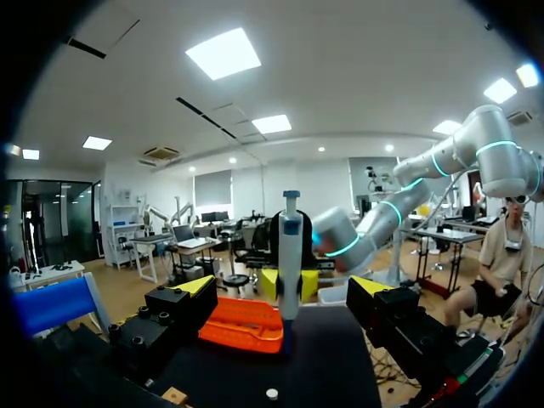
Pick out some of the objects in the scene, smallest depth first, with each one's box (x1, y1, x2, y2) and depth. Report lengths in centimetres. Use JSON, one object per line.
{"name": "orange plastic basket", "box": [199, 297, 283, 354], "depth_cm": 50.5}
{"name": "white plastic bin", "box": [318, 284, 348, 306], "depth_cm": 164.0}
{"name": "black stool", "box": [223, 274, 250, 298], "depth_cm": 181.1}
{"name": "computer monitor", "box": [173, 224, 195, 242], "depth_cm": 209.7}
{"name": "laptop", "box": [173, 224, 207, 249], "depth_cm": 211.5}
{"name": "white desk", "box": [131, 235, 173, 283], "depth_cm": 238.6}
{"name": "computer monitor", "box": [356, 195, 371, 218], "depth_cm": 458.2}
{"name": "computer monitor", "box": [215, 212, 230, 221], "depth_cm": 561.5}
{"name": "computer monitor", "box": [201, 212, 216, 223], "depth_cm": 565.4}

